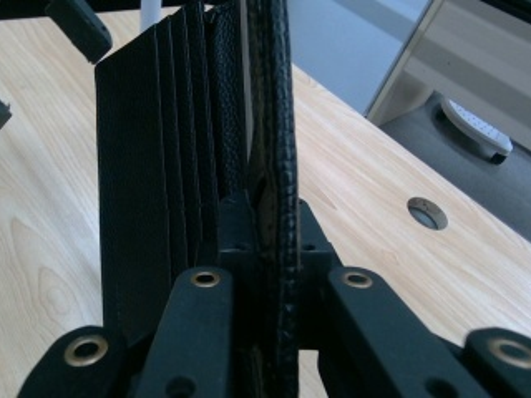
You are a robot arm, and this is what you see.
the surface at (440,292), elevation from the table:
0 millimeters.
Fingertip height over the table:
185 millimeters.
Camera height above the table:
270 millimeters.
